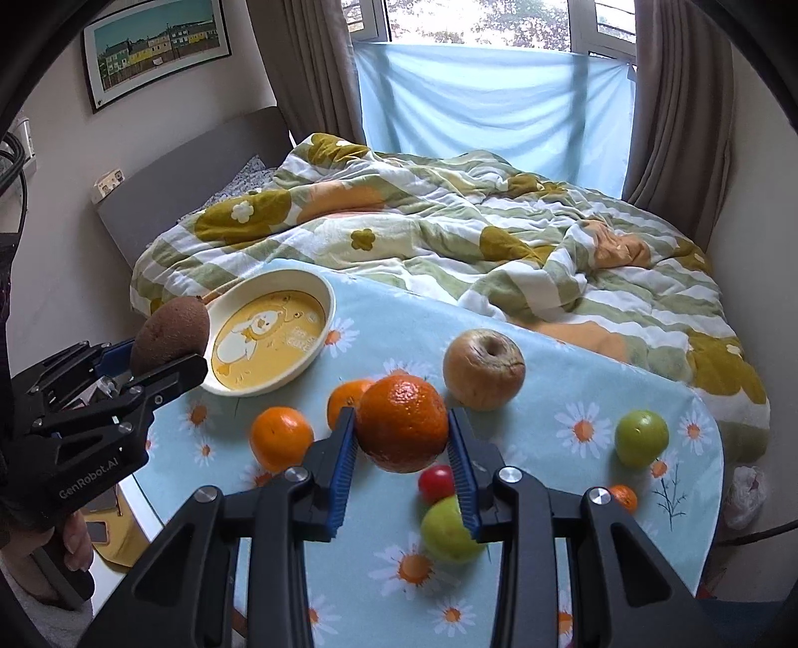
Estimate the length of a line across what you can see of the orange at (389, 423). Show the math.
Actual span ~ 3.3 cm
Edge pixels: (356, 426), (447, 418)
Span in the image = sqrt((447 - 356)**2 + (426 - 418)**2) = 91 px
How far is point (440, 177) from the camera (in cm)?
87.8
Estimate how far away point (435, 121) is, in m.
1.21
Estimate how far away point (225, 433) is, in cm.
28.3
